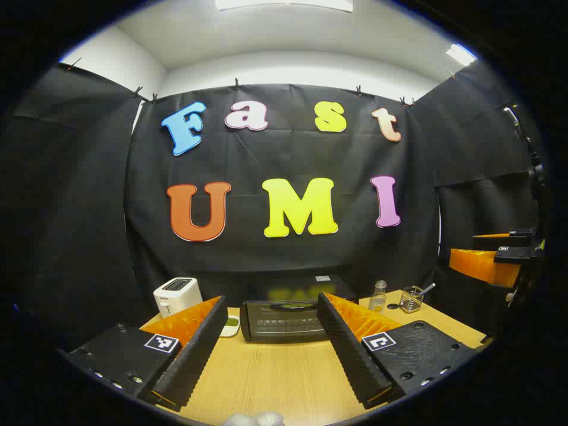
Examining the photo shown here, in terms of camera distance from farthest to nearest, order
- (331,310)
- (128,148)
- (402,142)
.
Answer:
(402,142)
(128,148)
(331,310)

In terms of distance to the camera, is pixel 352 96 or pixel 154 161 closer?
pixel 154 161

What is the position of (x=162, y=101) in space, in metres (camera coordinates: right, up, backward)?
(-0.734, 0.796, -0.787)

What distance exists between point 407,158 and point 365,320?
111.2cm

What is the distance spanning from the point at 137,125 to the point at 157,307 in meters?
1.152

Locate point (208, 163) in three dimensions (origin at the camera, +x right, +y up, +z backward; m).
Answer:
(-0.355, 0.272, -0.818)

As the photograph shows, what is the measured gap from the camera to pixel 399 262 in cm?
82.7

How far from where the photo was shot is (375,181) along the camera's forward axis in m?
0.852

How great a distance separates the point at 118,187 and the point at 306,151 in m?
0.937

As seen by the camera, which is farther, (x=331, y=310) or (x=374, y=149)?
(x=374, y=149)

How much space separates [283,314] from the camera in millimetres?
430

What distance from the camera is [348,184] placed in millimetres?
859

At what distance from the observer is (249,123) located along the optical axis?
2.786ft

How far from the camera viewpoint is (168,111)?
0.800 metres

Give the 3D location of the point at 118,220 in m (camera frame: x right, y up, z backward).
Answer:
(-0.766, -0.032, -0.624)

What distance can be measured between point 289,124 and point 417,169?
780 mm

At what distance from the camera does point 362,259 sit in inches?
32.29

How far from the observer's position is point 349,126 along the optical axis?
0.891 meters

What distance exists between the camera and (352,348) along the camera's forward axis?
65mm

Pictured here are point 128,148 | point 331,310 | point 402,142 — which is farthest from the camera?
point 402,142

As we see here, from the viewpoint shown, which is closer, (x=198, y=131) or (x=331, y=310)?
(x=331, y=310)

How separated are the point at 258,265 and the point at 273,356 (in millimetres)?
459

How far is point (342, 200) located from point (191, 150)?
789 mm
